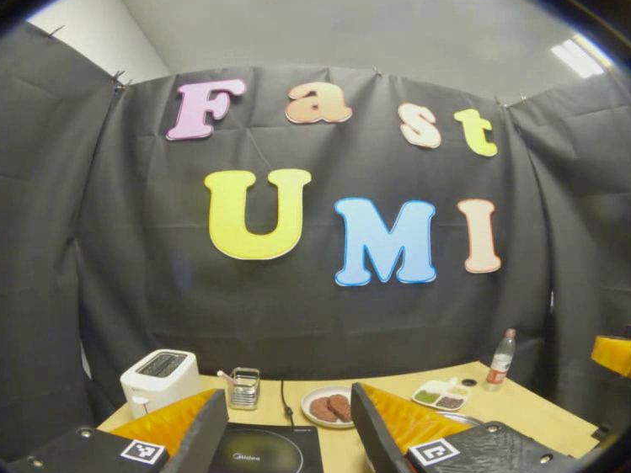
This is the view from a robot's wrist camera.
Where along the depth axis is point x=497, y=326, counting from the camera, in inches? 35.5 in
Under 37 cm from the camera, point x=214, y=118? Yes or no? no
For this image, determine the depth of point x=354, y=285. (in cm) 84.4 cm
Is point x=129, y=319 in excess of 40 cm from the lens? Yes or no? yes
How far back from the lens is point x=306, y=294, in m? 0.823 m
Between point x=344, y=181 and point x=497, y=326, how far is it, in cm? 93.2 cm
